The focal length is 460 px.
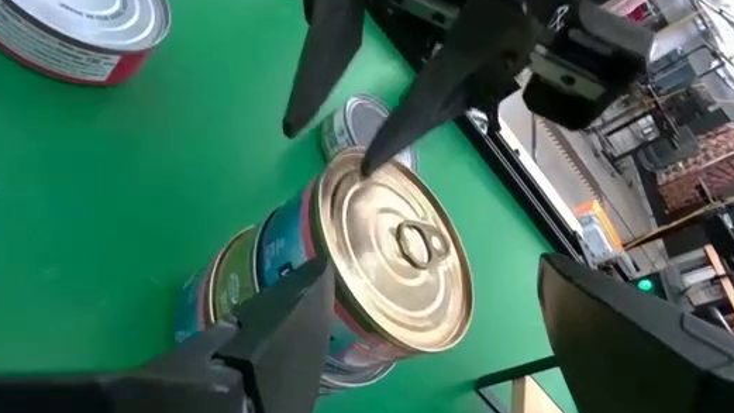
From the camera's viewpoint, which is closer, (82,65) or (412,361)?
(82,65)

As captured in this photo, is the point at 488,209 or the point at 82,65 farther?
the point at 488,209

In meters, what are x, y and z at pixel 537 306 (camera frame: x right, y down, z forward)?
(0.201, 0.118, 0.532)

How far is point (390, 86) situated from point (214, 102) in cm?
25.0

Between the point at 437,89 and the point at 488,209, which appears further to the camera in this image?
the point at 488,209

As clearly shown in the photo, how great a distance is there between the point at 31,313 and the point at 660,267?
4.32 meters

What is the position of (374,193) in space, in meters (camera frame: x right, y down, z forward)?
(0.003, -0.005, 0.175)

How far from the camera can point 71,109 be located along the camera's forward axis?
233 mm

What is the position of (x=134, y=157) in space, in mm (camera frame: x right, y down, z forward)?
(-123, -26, 247)

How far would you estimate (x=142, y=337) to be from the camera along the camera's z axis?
210 millimetres

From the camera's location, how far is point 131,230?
22.8cm

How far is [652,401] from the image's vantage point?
64 mm

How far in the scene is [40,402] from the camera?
3.7 centimetres

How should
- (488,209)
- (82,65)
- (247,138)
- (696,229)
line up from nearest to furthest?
(82,65)
(247,138)
(488,209)
(696,229)

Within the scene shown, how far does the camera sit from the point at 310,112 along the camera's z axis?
0.17 metres

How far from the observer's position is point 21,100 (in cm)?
21.8

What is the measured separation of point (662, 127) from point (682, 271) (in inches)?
63.23

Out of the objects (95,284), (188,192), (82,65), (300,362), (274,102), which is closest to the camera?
(300,362)

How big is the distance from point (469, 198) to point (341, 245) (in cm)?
40.2

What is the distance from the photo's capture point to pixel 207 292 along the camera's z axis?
7.84 inches

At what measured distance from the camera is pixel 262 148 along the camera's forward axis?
1.048 feet

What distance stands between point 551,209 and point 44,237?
651mm

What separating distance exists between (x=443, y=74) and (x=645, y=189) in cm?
498.9
